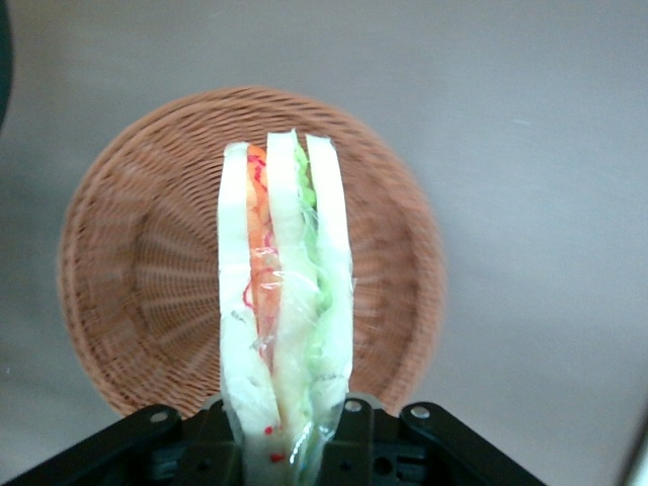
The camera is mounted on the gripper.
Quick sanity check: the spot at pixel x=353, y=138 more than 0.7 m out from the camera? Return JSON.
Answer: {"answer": false}
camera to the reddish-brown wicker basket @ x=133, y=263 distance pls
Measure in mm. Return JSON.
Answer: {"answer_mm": 341}
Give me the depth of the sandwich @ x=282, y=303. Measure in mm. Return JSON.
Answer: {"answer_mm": 111}
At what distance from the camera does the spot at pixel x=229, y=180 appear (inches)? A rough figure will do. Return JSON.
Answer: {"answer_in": 5}
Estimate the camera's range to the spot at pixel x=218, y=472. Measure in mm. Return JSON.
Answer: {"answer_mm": 84}
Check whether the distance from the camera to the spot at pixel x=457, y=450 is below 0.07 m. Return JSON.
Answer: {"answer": false}
